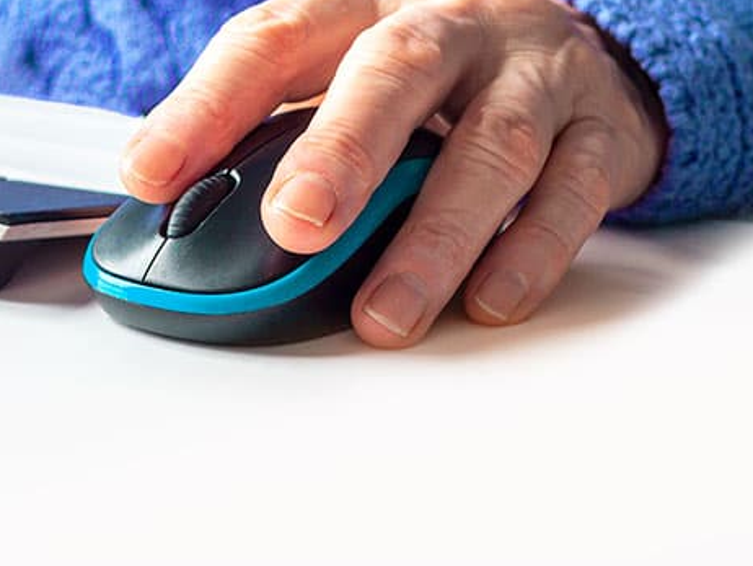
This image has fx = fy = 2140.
Operator: what is distance of the surface at column 149, row 281 to the camera
A: 497mm
B: 272mm
C: 149mm
Robot: A
Operator: What's the z-distance of the sweater cuff at column 673, row 66 from the camera?
A: 601mm
B: 342mm
Robot: A
Operator: Need depth of the computer mouse at column 237, row 253 from the camera.
A: 498mm
B: 310mm
Robot: A
Operator: how far apart the sweater cuff at column 673, row 66 and the computer mouse at column 237, row 253
A: 927mm
B: 522mm
C: 166mm
D: 294mm
Robot: C
Operator: Estimate the camera's range to the surface at column 701, row 313.
A: 889mm
B: 1489mm
C: 317mm
D: 531mm
Robot: D
